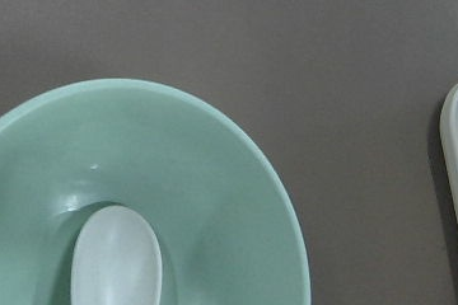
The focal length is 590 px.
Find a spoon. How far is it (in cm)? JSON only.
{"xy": [117, 256], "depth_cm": 22.4}
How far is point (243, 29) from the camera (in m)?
0.288
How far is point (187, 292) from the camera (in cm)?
23.1
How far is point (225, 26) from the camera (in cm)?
28.4
